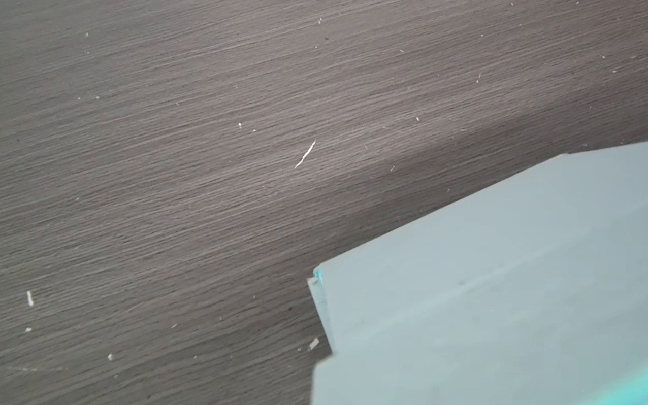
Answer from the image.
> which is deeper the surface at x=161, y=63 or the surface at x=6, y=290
the surface at x=161, y=63
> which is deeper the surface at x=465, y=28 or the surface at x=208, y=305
the surface at x=465, y=28
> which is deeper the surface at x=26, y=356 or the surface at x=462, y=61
the surface at x=462, y=61
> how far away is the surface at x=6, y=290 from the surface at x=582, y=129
Around 38.6 centimeters, point to point.
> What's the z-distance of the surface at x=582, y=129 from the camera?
The depth is 21.7 centimeters.
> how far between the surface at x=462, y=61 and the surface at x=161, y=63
roughly 24.3 centimeters
